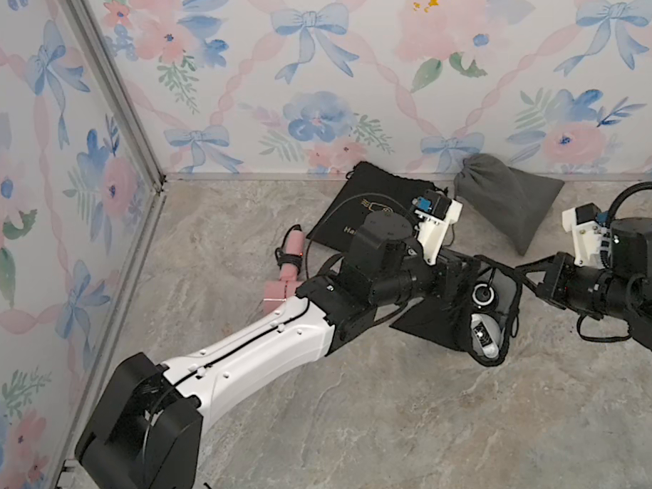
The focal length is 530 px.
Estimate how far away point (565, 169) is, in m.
1.26
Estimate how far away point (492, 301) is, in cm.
81.4
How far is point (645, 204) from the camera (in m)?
1.19
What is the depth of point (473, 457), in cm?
84.5
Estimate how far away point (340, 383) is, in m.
0.92
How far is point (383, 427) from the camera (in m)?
0.88
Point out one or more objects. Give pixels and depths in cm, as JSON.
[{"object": "grey drawstring pouch", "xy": [483, 180], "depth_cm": 112.7}]
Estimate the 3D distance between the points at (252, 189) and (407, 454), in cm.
66.6
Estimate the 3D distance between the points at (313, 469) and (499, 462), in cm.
29.5
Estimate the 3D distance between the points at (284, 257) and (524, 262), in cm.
47.9
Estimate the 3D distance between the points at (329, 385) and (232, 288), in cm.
28.6
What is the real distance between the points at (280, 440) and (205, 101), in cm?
68.6
